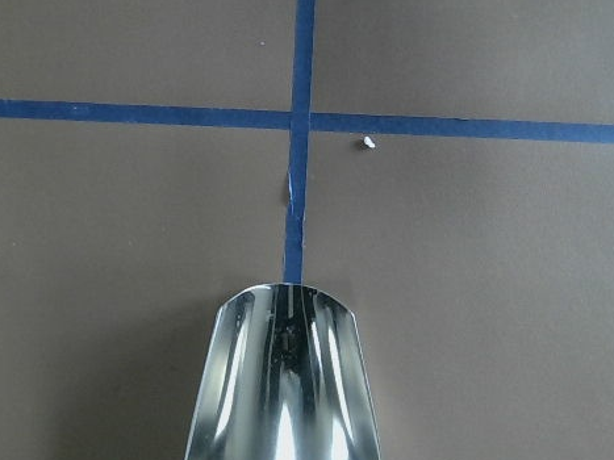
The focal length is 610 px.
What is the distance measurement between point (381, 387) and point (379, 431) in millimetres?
24

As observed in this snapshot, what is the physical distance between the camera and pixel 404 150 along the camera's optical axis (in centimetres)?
33.9

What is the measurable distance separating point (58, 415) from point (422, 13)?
0.30 metres

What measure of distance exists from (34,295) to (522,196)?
0.27 metres

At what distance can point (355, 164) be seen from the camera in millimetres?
338

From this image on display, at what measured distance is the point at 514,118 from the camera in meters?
0.34

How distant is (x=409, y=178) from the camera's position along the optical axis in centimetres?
33.8

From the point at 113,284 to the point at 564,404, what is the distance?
25.6cm

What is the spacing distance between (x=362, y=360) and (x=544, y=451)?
11.2 centimetres

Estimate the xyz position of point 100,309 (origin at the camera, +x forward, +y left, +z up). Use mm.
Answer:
(329, 113, -44)

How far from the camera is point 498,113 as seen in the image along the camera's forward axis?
1.120 ft

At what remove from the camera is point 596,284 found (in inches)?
13.37

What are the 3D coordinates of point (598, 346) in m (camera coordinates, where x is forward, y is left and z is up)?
(0.338, -0.161, -0.064)

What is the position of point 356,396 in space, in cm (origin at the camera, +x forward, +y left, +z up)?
(32.4, -2.7, -8.9)

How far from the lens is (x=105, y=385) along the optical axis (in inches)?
12.90

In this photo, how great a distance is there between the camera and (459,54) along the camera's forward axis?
1.122ft

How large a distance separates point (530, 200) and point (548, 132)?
3.9 centimetres

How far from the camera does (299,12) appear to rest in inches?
13.37
